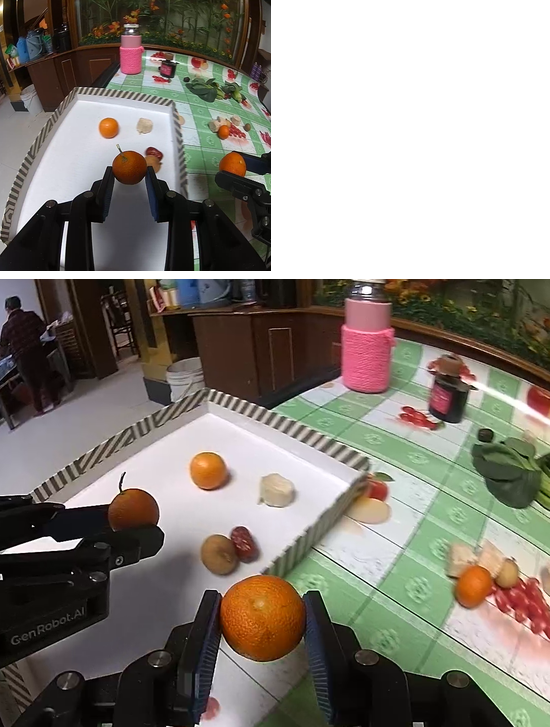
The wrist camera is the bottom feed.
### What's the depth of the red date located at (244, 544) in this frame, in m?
Maybe 0.22 metres.

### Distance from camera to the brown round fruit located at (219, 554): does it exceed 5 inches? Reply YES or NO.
YES

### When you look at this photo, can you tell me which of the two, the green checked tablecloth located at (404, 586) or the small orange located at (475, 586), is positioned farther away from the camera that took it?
Looks like the green checked tablecloth.

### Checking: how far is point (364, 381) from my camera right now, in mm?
It's about 434 millimetres away.

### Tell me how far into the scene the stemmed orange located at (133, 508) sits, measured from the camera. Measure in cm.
I'd say 16 centimetres.

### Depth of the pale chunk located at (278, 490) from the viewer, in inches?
Depth: 10 inches.

